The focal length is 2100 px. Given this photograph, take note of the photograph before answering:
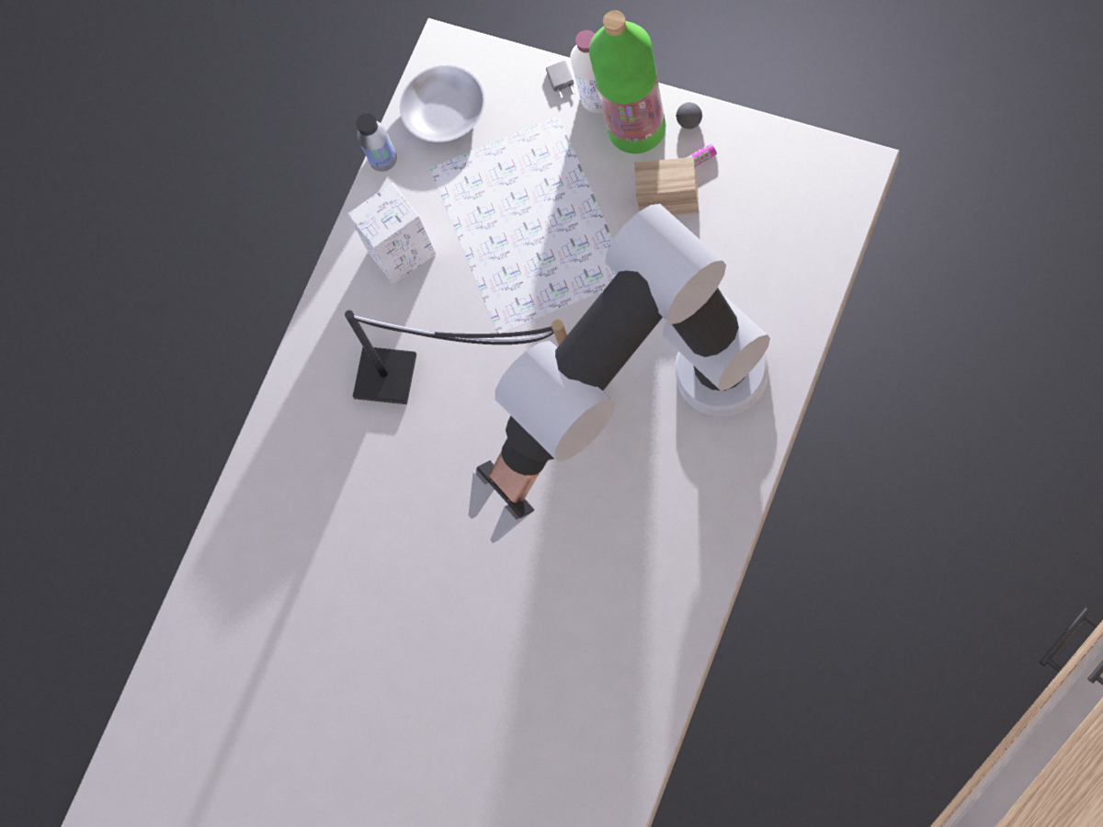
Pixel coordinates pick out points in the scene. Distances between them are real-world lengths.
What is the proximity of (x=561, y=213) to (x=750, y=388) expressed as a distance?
1.343 ft

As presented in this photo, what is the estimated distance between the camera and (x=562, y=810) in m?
2.81

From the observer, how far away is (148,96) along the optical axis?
411.0 centimetres

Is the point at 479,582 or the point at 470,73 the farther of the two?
the point at 470,73

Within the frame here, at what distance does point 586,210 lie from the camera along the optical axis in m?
3.11

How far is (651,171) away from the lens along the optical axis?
303.4 cm

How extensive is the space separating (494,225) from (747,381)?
464 mm

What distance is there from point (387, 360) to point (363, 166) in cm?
32.9

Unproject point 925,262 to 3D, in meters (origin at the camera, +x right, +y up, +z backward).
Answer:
(0.669, 0.271, -3.765)

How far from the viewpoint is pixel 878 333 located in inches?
146.89

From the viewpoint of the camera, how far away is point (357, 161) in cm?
399.6

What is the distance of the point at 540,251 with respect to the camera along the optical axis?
3.10 meters

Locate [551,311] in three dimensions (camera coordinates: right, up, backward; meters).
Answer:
(0.001, 0.149, -3.065)

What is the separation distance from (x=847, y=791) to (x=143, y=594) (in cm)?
128.4

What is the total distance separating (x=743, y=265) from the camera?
304.8 cm

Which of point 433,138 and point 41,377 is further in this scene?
point 41,377

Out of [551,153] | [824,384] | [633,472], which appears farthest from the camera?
[824,384]
